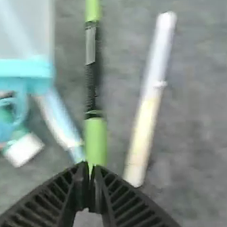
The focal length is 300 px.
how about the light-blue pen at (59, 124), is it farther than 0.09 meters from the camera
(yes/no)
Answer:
yes
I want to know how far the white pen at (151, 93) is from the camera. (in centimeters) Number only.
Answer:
22.8
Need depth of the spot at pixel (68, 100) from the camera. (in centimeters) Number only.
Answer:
21.5
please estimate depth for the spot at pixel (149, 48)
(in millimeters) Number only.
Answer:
243
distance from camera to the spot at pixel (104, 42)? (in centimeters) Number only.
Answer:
23.4
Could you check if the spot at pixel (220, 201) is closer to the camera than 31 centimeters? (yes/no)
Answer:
yes
